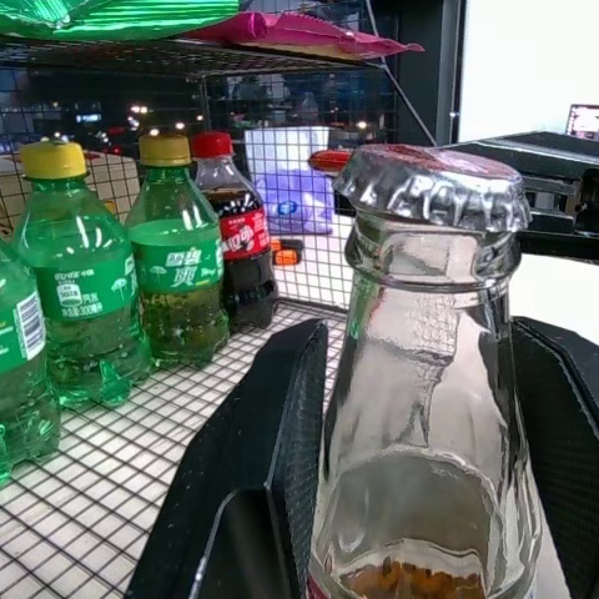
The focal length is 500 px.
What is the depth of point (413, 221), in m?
0.08
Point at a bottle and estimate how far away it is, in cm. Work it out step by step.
Location: (70, 240)
Opposite edges: (46, 142), (114, 406)
Apparent span = sqrt((114 - 46)^2 + (406 - 142)^2) = 273 px
Real span: about 15.9 cm
Distance = focal length * real span / apparent span = 500 * 15.9 / 273 = 29.1 cm
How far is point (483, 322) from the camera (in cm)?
8.6
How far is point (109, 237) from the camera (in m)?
0.28
